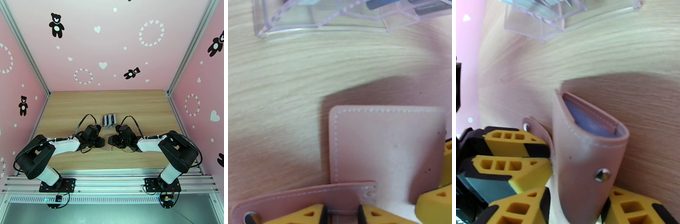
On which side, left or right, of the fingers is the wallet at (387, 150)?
right
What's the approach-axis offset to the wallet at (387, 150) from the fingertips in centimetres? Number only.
1.3
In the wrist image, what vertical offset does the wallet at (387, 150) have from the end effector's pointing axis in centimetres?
up: 3.4
